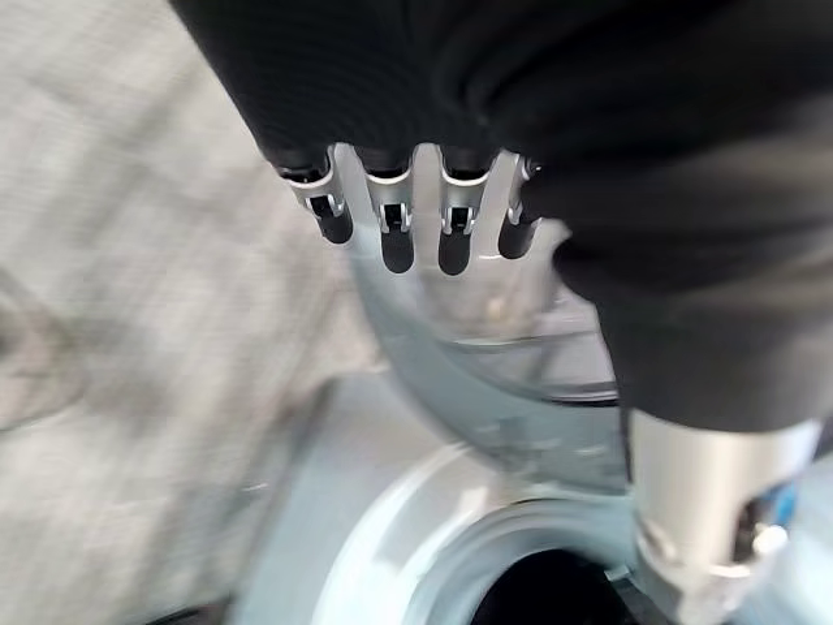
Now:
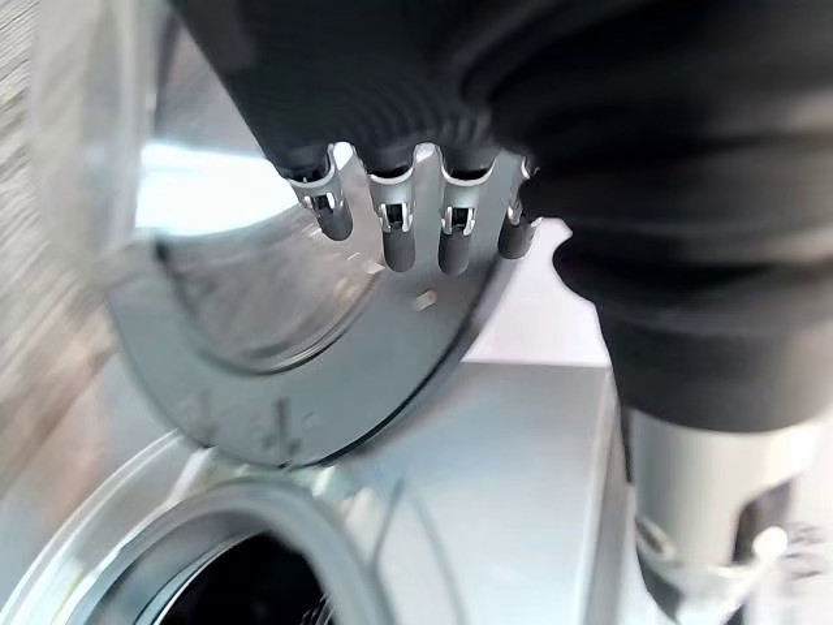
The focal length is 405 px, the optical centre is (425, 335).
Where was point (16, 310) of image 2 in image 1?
[292, 339]
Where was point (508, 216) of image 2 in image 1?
on the gripper
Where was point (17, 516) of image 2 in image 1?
[319, 515]
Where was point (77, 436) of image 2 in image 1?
[355, 446]
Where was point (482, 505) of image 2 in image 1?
out of view
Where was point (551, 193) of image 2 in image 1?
on the gripper
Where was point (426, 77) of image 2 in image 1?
on the gripper
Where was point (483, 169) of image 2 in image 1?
on the gripper
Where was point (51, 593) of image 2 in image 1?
[371, 587]
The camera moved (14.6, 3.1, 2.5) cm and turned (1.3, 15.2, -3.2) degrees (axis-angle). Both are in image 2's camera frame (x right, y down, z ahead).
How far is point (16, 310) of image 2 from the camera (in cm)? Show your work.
Match in image 1: (292, 339)
Lens distortion: small
With the camera's turn undone = (292, 339) rotated by (-1.3, -15.2, 3.2) degrees = (158, 338)
Disparity in x = 158 − 16 = 142 px
Pixels from centre = 158 − 425 = -267 px
Depth = (focal length × move right − pixels from centre × move ahead) / disparity = (405 × 14.6 − (-267) × 2.5) / 142 = (5913 − (-667.5)) / 142 = 6580.5 / 142 = 46.3 cm
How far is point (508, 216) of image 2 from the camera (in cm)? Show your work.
Match in image 1: it moves with the camera, so can't triangulate
Depth by eye ≈ 14.4 cm
